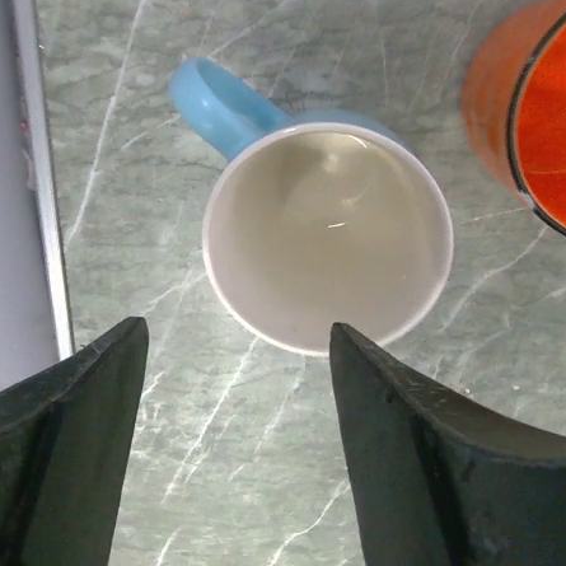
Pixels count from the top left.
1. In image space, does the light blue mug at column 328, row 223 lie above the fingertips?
yes
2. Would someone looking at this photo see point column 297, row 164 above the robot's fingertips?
yes
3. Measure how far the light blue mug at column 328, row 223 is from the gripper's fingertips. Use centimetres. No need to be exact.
13
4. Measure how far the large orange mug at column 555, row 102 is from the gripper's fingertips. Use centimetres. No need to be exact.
19
